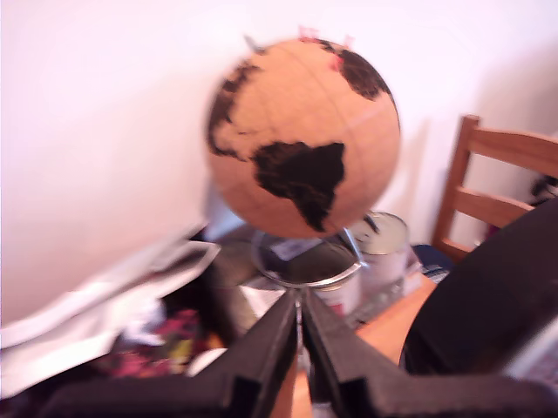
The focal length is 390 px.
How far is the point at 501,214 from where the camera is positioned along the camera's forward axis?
752 mm

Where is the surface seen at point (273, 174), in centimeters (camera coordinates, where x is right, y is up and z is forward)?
(-0.8, 3.2, 37.5)

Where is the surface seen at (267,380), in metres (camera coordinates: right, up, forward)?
(-0.003, -0.035, 0.080)

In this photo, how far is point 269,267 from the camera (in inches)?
21.90

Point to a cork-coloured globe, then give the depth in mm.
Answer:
[303,137], 360 mm

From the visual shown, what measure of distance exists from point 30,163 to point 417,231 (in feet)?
2.584

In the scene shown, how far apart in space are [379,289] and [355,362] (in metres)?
0.515

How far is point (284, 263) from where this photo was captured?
0.560m

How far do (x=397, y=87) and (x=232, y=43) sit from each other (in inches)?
12.85

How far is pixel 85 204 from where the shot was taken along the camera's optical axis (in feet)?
1.647

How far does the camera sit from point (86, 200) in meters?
0.501

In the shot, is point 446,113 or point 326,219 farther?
point 446,113

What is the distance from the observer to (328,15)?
552 millimetres

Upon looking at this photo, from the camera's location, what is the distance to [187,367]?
0.491 m

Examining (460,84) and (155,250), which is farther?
(460,84)

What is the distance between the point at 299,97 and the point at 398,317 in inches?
15.39

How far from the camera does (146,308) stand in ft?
1.391

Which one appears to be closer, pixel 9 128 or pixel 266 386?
pixel 266 386
